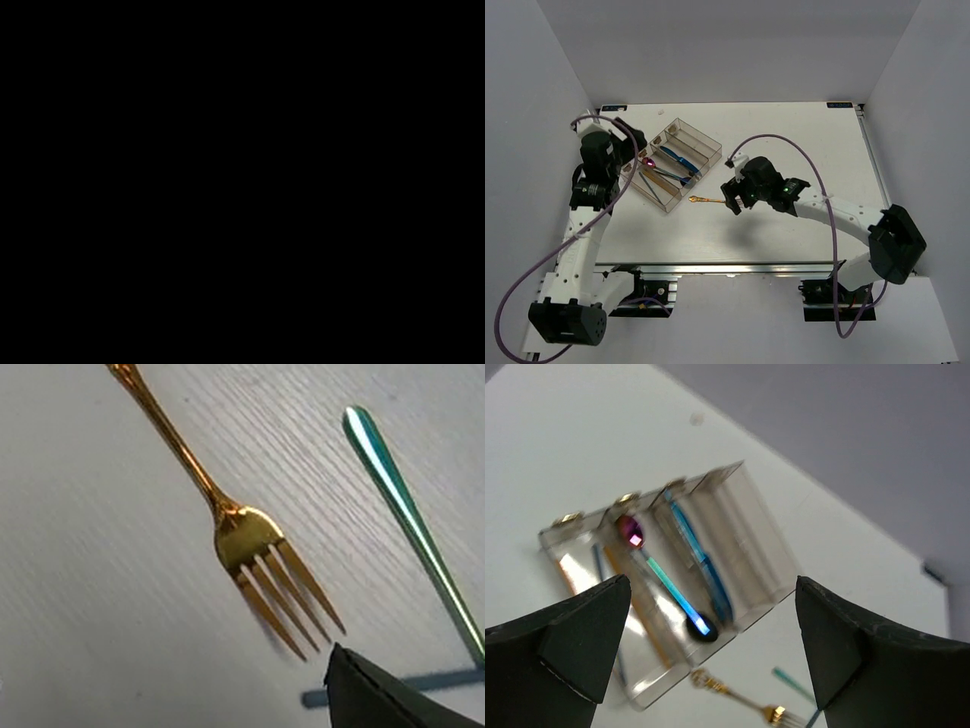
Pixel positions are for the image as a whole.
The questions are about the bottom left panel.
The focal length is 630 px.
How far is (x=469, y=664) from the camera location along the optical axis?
25.8 centimetres

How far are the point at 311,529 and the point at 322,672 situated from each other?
0.193 feet

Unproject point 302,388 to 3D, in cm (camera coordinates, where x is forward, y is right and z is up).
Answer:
(26.0, 2.4, 6.3)

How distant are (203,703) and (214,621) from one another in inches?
1.35

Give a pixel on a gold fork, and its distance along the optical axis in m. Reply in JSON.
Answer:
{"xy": [249, 537], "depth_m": 0.257}

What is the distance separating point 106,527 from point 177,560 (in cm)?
3.3

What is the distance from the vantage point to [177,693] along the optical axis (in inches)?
10.09

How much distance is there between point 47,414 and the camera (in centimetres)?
25.9

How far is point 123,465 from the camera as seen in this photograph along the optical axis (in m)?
0.259

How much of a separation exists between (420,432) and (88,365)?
13.8 cm

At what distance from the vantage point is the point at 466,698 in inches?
10.12

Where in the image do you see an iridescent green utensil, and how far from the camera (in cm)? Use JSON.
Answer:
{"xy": [423, 548], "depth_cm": 25.7}

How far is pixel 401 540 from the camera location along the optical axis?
0.259 meters

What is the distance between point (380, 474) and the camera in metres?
0.258

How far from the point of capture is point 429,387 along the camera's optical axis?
26.1 centimetres

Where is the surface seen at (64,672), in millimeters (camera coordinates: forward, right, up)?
(256, -75, -54)
